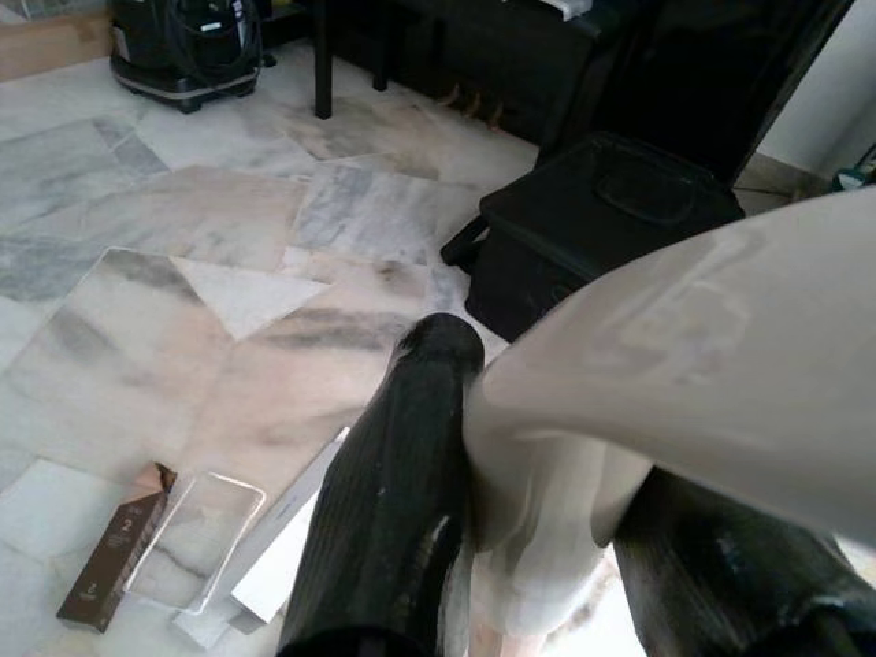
gripper aperture needed for the brown box at <92, 601>? 0.051 metres.
Along the viewing direction, how far away is the brown box at <92, 601>? 0.630 metres.
